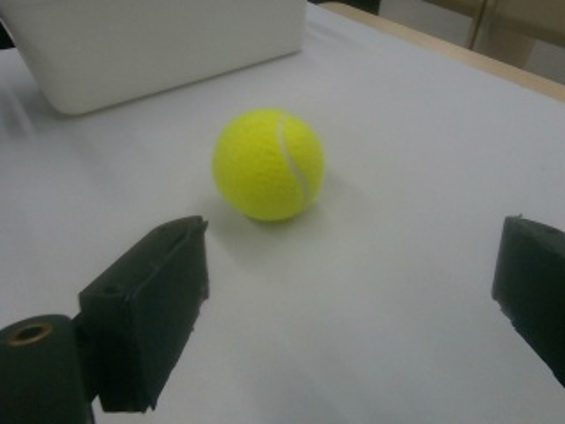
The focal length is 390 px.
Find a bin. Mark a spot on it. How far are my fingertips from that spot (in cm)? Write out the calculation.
Where the fingertips would meet: pixel (347, 234), depth ≈ 11.2 cm
Bin: pixel (154, 45), depth ≈ 32.9 cm
Ahead = object depth - fingertip depth = 32.9 - 11.2 = 21.7 cm
Right of the fingertips ≈ -14.9 cm
Down from the fingertips ≈ -15.0 cm
Straight-line distance = √(ahead² + right² + down²) = √(21.7² + (-14.9)² + (-15.0)²) = 30.3 cm
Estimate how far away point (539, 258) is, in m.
0.08
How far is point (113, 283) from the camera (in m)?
0.07
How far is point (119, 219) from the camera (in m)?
0.24
